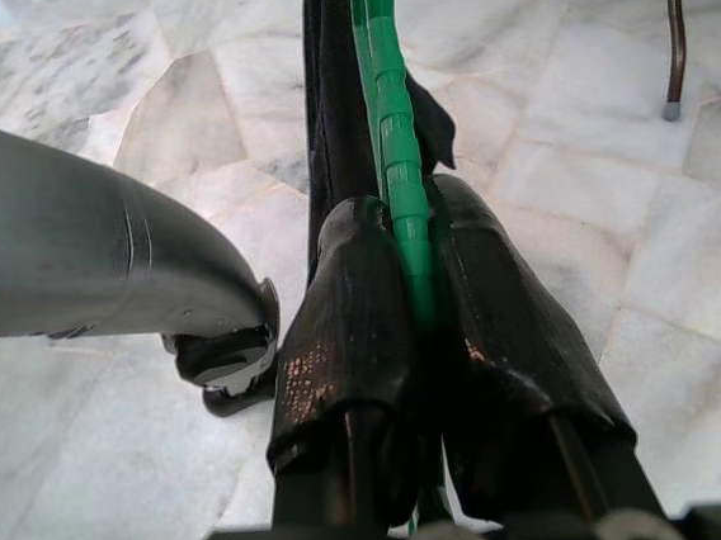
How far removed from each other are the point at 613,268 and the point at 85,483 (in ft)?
2.78

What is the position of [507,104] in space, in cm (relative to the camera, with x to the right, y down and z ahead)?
(27.6, -31.2, 94.3)

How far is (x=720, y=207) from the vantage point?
81.5 cm

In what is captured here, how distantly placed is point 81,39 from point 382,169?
52.70 inches

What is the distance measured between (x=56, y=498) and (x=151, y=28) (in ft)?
3.18

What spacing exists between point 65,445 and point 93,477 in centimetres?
7.1

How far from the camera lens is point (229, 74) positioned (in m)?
1.04

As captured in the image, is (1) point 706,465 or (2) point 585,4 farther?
(2) point 585,4

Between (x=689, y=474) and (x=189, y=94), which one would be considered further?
(x=189, y=94)

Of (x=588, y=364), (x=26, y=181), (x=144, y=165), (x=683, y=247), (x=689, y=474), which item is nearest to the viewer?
(x=588, y=364)

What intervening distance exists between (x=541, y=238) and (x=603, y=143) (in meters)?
0.23

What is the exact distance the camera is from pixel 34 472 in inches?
29.45

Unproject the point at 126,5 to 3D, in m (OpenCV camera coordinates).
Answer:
(-0.559, -0.632, 1.178)

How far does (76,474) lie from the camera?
73.7cm

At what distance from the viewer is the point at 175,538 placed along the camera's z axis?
680 millimetres

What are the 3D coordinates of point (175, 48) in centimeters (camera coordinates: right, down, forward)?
(-40.5, -48.7, 109.1)

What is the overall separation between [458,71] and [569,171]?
0.989 feet

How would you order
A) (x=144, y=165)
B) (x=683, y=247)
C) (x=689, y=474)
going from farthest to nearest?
(x=144, y=165) > (x=683, y=247) > (x=689, y=474)

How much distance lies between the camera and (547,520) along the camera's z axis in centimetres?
6.6

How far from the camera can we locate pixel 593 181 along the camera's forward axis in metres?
0.86

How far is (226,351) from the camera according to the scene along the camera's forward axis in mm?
412

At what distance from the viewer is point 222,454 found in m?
0.72

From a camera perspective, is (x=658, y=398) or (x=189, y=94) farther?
(x=189, y=94)
